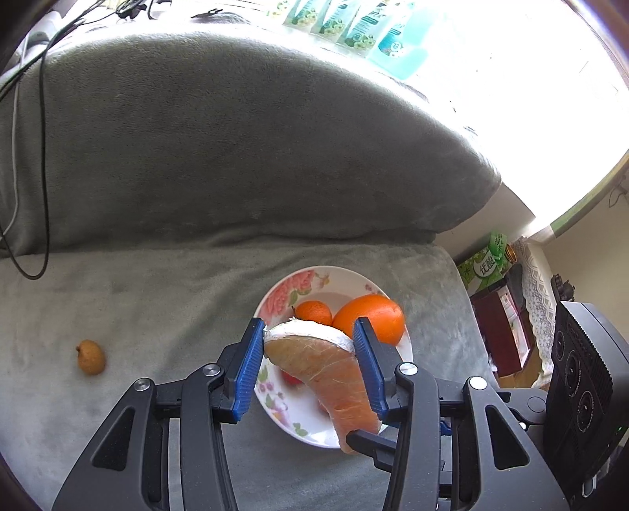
**Question:** Distance of the spot at pixel x=211, y=357 from camera < 30 cm? Reply YES or NO.
**Answer:** YES

**Question:** Say the depth of the spot at pixel x=371, y=375. Report lengths in centimetres. A rough figure will do.
**Answer:** 8 cm

**Question:** I need to know if the spot at pixel x=242, y=376 is closer than 6 cm to the camera. Reply YES or NO.
**Answer:** NO

**Question:** is the spot at pixel x=259, y=381 closer than 34 cm to the camera
Reply YES or NO.
**Answer:** YES

